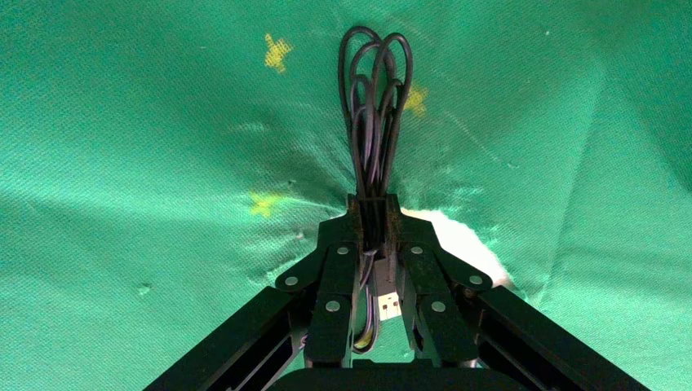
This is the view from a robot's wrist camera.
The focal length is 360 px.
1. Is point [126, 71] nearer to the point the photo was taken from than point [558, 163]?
yes
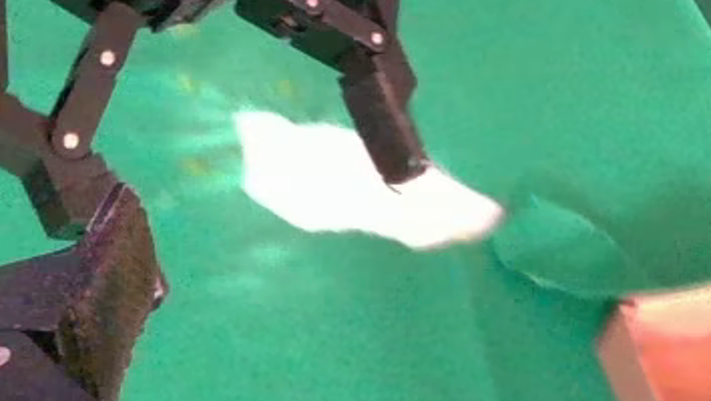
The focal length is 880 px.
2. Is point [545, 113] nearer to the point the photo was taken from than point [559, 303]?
no
